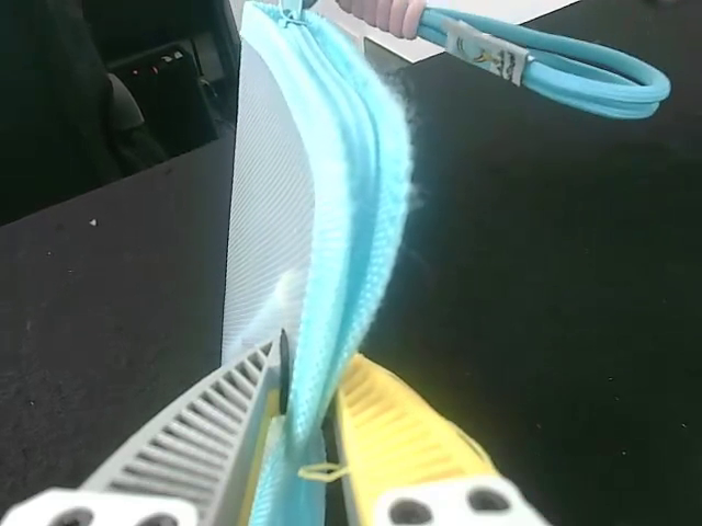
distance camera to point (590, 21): 20.2 inches
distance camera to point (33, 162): 25.2 inches
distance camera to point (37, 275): 15.5 inches
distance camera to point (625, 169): 14.5 inches
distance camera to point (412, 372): 11.3 inches
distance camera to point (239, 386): 4.3 inches
